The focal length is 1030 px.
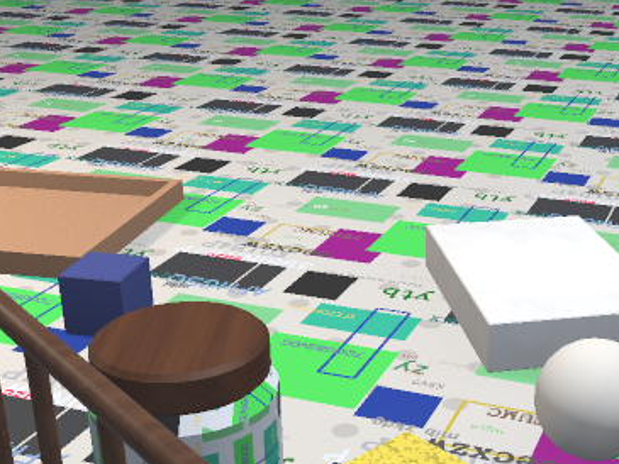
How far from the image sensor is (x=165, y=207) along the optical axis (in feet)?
2.658

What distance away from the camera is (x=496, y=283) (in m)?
0.590

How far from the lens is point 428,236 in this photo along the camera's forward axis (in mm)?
681

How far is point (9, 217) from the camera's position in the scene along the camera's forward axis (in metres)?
0.804

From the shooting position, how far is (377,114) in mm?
1096

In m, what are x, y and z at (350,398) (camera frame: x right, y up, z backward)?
(0.021, -0.086, -0.531)

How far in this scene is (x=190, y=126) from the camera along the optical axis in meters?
1.062

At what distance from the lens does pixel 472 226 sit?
26.83 inches

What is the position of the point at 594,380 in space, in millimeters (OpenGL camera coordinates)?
(125, -65, -439)

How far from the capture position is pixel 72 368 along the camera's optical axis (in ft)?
0.887

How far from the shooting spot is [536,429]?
0.494m

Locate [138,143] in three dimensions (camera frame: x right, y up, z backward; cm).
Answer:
(-16.0, 8.3, -100.5)
